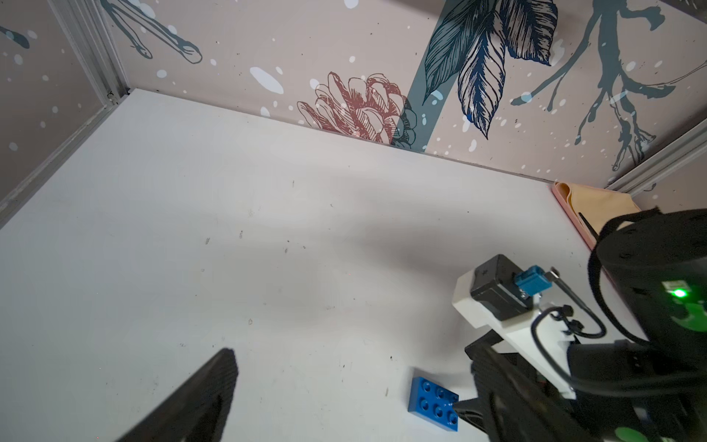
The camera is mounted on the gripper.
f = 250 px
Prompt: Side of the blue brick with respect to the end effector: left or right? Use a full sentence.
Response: With respect to the fingers, the blue brick is located on the right.

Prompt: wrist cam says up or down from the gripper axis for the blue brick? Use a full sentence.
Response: As shown by the wrist cam, the gripper reaches the blue brick in aim by moving down.

